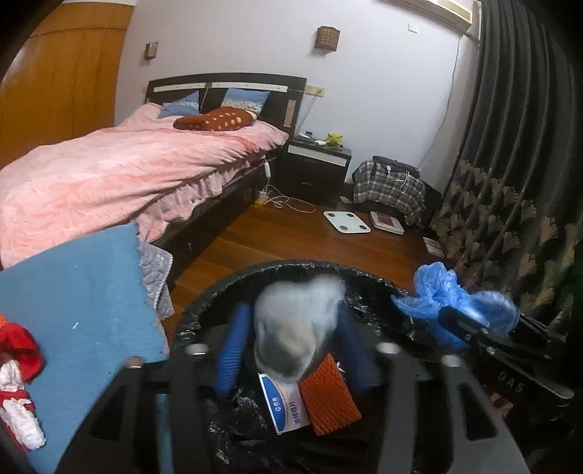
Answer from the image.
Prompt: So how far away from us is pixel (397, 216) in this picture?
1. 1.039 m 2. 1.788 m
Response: 2. 1.788 m

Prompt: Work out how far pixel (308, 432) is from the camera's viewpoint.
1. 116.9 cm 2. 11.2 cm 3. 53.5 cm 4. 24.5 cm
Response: 4. 24.5 cm

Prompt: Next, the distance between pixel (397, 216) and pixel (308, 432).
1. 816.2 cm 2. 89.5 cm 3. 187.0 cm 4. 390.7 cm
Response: 3. 187.0 cm

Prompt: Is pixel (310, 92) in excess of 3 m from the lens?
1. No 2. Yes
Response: 1. No

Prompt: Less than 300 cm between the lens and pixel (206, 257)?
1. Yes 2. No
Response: 1. Yes

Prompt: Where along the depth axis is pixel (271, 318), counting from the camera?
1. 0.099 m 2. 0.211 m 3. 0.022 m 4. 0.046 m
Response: 1. 0.099 m

